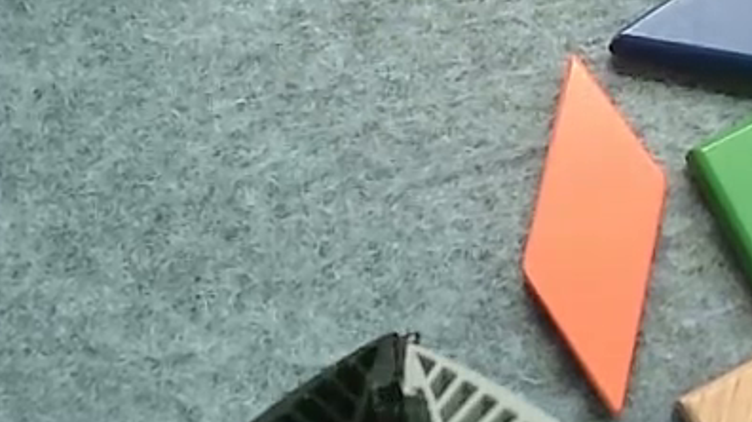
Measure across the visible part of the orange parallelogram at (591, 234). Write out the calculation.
Real size ≈ 2.5 cm
Opposite edges: (532, 222), (653, 247)
Apparent size = √((653 - 532)² + (247 - 222)²) = 124 px
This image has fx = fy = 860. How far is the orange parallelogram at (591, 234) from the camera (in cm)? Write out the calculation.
Distance from the camera = focal length × real size / apparent size = 860 × 2.5 / 124 = 17.3 cm
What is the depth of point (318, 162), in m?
0.192
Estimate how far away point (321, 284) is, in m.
0.187
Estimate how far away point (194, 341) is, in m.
0.186
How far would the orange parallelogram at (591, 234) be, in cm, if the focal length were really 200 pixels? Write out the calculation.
Distance from the camera = focal length × real size / apparent size = 200 × 2.5 / 124 = 4.0 cm
